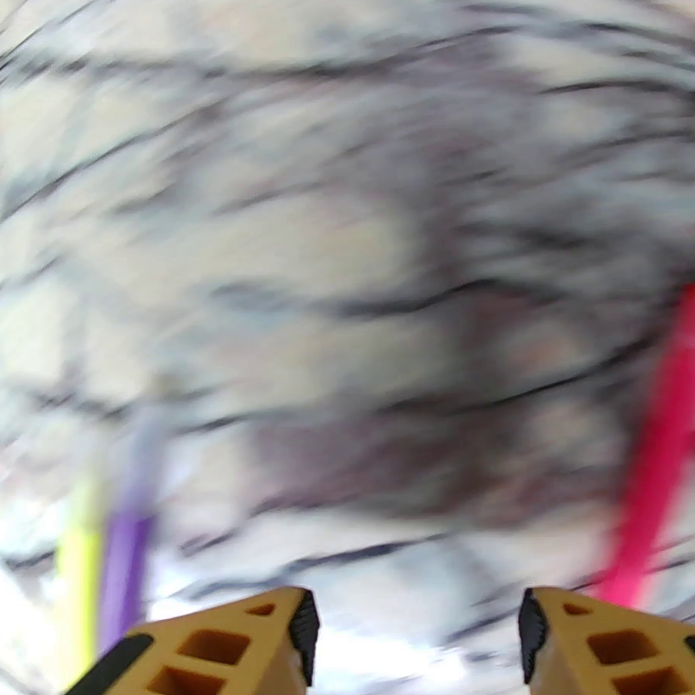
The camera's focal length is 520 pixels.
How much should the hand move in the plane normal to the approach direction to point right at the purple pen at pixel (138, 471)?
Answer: It's 93 mm to the left and 24 mm down in the gripper's frame.
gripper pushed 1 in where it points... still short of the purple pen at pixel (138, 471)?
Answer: yes
